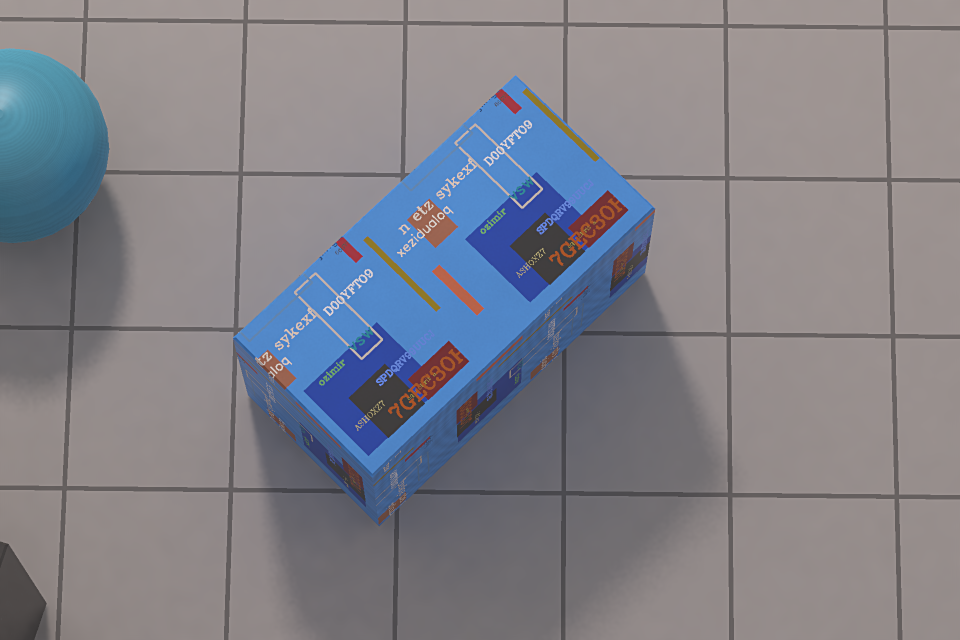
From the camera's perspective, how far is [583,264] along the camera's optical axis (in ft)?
3.649

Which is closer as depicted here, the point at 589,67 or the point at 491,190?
the point at 491,190

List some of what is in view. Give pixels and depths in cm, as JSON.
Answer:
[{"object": "box", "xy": [446, 299], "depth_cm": 110.9}]

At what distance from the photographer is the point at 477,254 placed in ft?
3.652

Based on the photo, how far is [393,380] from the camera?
110.2 cm

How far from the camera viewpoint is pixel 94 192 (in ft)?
3.823

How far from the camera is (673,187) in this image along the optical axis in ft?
3.933

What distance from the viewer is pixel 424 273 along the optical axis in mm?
1111

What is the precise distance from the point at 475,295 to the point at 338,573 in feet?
0.386

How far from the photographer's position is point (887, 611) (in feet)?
3.797

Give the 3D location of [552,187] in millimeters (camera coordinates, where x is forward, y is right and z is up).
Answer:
(1119, 24, 44)

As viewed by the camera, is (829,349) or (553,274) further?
(829,349)

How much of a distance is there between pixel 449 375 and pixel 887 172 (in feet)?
0.641

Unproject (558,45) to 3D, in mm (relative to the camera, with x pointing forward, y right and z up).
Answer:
(1213, 28, 98)

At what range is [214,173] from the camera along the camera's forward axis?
120.0 centimetres

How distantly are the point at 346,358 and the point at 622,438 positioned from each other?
0.393 feet
